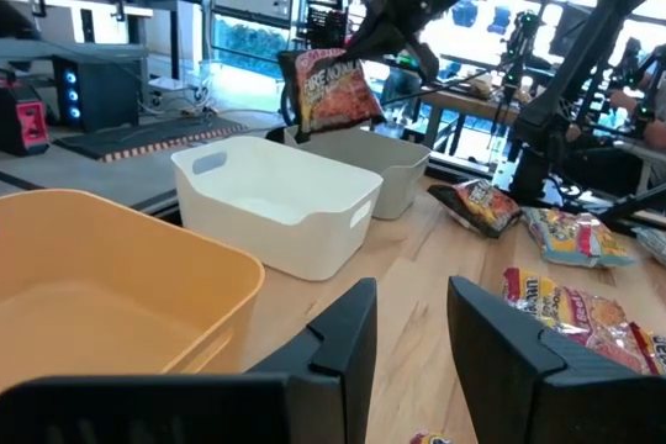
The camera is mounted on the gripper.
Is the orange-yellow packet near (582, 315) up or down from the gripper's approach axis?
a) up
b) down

b) down

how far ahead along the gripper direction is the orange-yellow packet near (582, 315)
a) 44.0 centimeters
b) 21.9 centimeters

b) 21.9 centimeters

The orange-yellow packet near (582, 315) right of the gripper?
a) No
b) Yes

b) Yes

